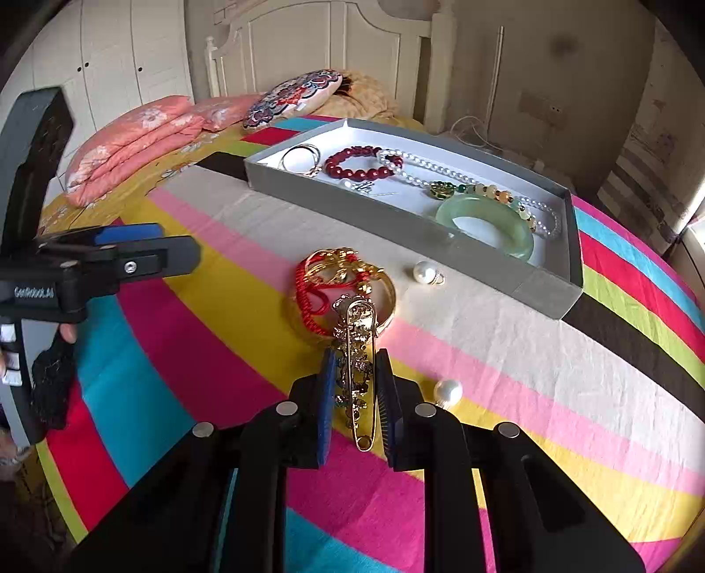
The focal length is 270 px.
For my depth test, please say which of point column 484, row 132 and point column 277, row 444 is the farther object. Answer in a sentence.
Answer:
That would be point column 484, row 132.
How far away from the viewer does point column 490, row 403 sit? Answer in a sentence.
Answer:
The camera is 4.6 in from point column 490, row 403.
How far do you reckon point column 490, row 403 is from point column 277, row 444? Tell me briefly.
Answer:
Roughly 4.1 in in a straight line.
How much distance separates the camera from point column 498, row 277? Tell me briefly.
Answer:
Approximately 6.1 in.
